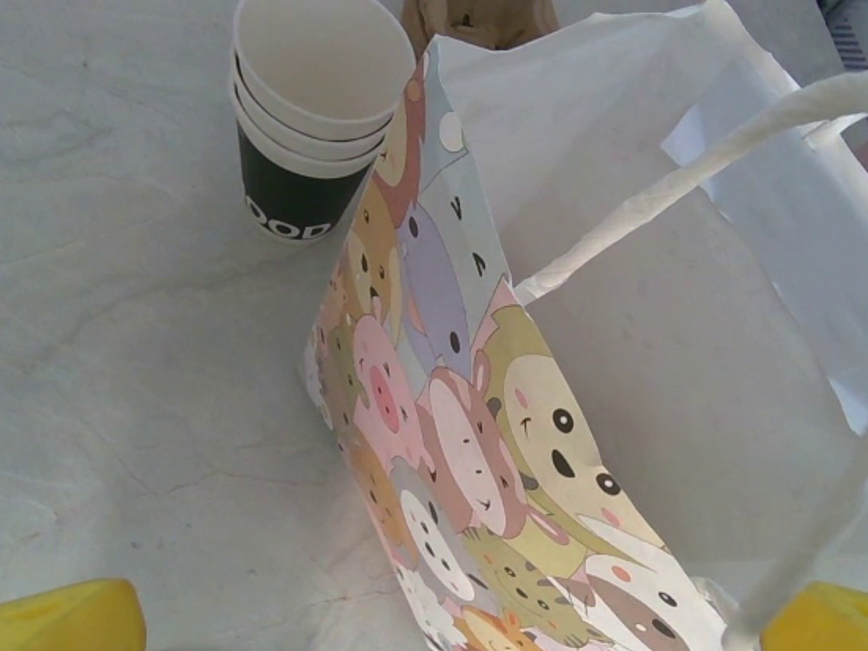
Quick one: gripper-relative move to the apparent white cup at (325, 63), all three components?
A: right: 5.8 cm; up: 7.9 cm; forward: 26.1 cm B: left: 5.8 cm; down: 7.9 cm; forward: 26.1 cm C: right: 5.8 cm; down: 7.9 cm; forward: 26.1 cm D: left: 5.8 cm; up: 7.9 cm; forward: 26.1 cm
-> D
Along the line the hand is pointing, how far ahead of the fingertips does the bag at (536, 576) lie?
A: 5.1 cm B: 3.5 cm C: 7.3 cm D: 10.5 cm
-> C
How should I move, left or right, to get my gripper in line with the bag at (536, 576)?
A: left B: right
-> B
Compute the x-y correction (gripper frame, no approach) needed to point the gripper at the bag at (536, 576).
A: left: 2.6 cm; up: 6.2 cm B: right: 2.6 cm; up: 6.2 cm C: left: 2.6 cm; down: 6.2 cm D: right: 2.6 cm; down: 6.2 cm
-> D
